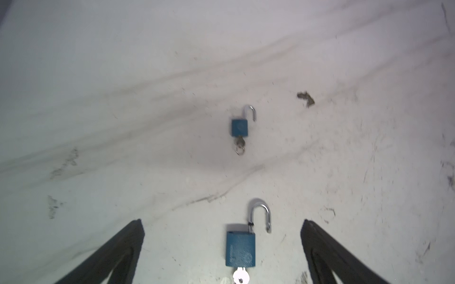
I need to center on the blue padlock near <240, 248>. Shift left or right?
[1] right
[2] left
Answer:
1
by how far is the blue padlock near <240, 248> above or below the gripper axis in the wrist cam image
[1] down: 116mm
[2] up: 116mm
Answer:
1
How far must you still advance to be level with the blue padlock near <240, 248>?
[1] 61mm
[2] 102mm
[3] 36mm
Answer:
1
